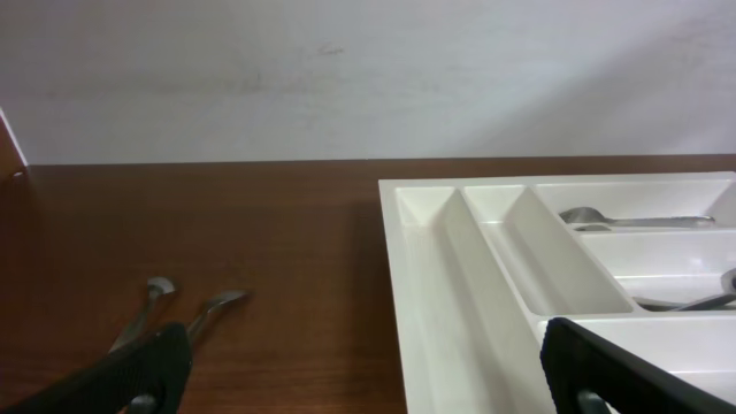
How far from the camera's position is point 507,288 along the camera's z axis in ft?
0.946

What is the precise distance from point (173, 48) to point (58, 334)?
405 mm

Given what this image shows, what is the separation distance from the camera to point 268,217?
1.529ft

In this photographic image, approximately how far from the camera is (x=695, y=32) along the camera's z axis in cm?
54.4

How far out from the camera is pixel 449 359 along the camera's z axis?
11.43 inches

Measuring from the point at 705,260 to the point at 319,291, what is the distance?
0.380 m

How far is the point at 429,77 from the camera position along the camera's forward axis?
0.563 meters

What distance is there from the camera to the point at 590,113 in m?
0.594

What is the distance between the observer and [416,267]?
0.385 meters

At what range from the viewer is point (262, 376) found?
0.276 m

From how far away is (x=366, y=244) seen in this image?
0.416m

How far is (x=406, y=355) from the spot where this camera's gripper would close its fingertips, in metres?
0.151

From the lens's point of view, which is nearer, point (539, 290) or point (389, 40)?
point (539, 290)

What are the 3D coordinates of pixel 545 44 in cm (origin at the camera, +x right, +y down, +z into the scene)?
(26.0, -24.1, 54.6)

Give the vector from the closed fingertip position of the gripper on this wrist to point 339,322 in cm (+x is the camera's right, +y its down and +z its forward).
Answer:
(-2.4, 6.5, 22.6)

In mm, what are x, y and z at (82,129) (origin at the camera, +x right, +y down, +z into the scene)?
(-453, -124, 583)

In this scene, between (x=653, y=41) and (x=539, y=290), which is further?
(x=653, y=41)

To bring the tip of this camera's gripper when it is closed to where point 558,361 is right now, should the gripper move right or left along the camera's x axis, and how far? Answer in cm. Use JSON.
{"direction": "right", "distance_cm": 4.6}

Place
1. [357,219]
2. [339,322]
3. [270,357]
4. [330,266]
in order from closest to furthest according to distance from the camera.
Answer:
[270,357] → [339,322] → [330,266] → [357,219]

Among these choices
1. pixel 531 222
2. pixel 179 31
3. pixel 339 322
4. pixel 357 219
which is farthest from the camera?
pixel 179 31

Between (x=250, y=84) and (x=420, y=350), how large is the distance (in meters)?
0.475

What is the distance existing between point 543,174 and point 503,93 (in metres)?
0.139

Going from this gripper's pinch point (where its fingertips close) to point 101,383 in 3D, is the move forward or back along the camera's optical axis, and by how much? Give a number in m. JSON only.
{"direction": "back", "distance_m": 0.030}

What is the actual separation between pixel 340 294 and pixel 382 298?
0.039 meters

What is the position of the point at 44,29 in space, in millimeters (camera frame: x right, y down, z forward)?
(-457, -251, 521)

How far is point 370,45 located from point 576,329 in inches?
20.87

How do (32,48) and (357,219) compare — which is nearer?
(357,219)
